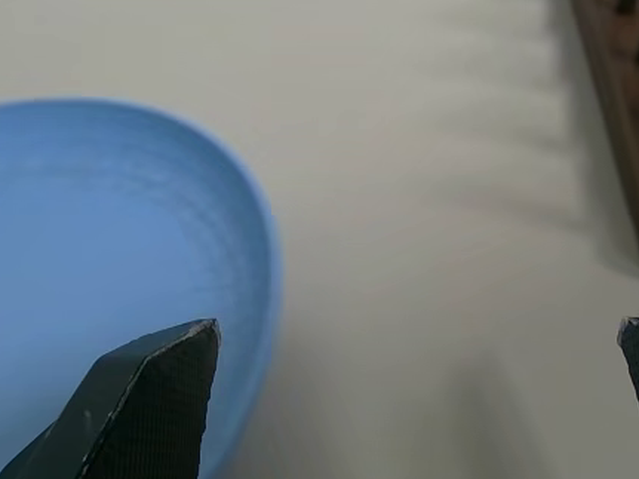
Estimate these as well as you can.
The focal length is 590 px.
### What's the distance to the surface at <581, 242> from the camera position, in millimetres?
163

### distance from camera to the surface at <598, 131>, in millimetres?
198

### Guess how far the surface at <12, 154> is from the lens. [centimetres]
21.0

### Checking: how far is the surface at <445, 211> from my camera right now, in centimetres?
17.8

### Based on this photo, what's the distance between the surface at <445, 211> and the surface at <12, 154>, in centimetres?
14.8

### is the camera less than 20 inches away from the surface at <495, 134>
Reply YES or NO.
YES.

